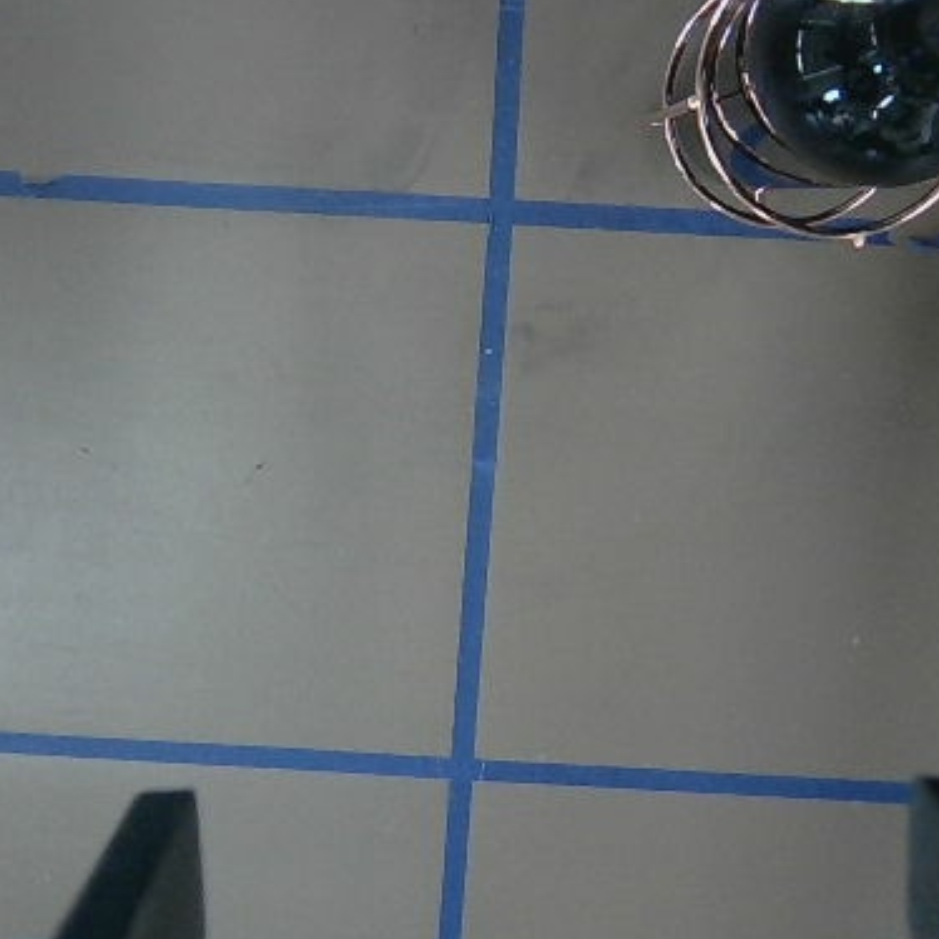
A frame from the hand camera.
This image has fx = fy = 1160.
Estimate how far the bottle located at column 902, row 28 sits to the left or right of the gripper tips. It's 8.8 centimeters right.
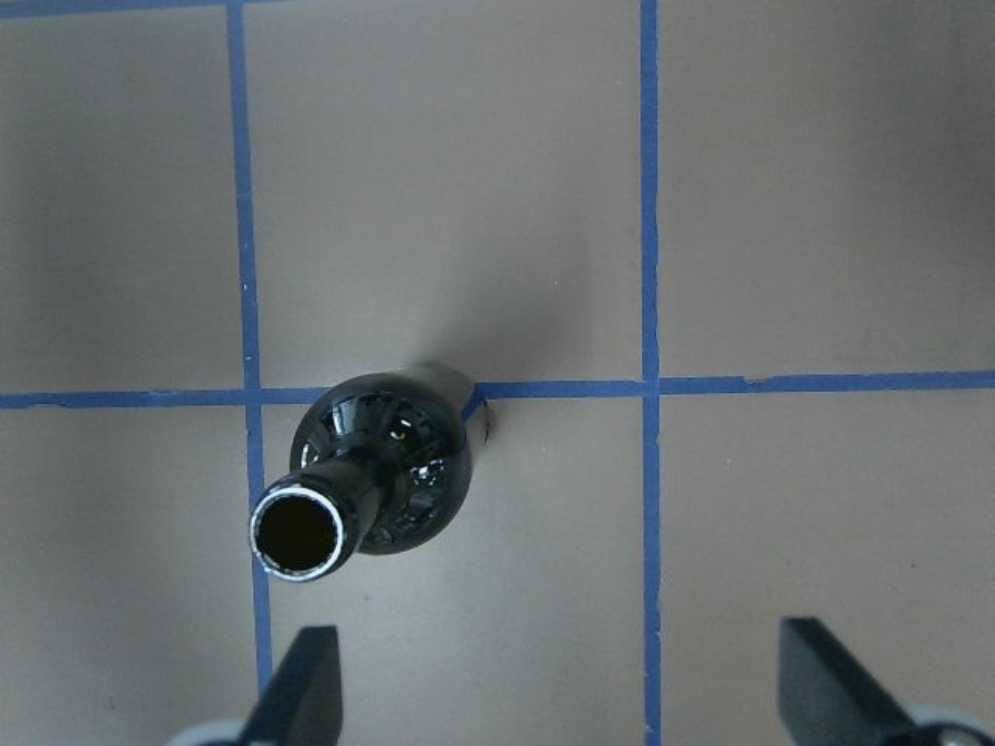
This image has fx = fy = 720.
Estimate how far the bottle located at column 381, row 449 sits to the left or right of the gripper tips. It's 5.5 centimeters left.
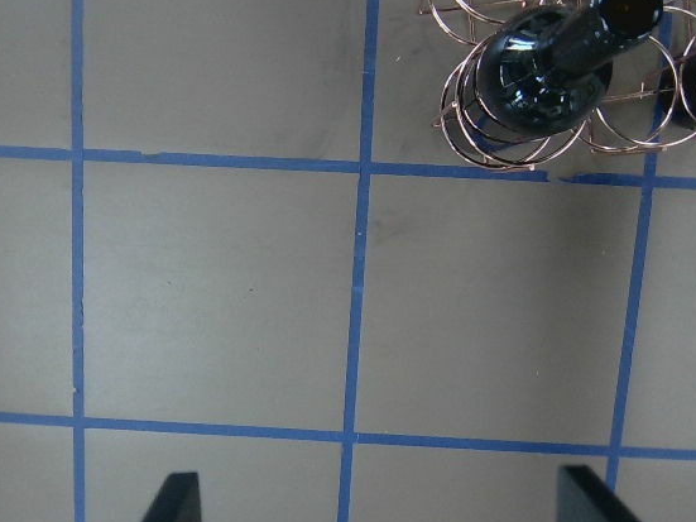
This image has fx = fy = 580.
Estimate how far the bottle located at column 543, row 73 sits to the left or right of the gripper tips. It's 9.8 centimeters right.
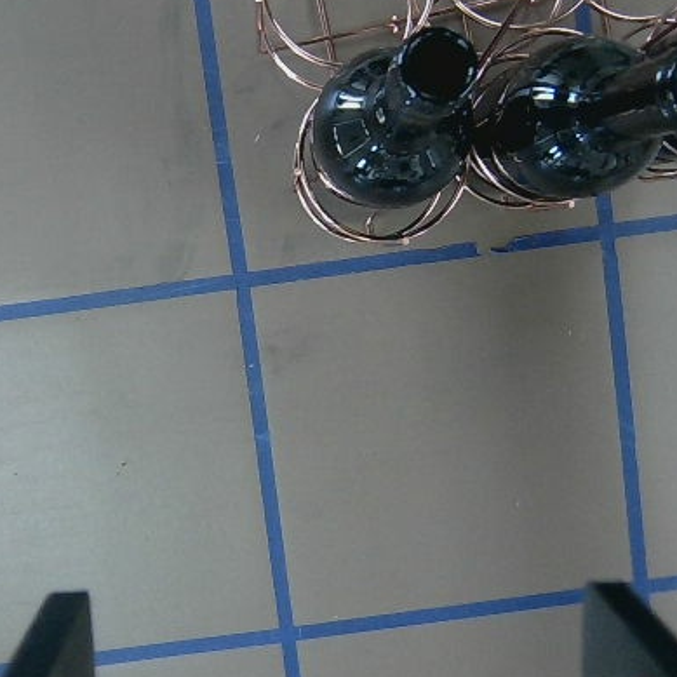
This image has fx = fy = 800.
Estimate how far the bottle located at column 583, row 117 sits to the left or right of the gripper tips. It's 11.6 centimeters right.
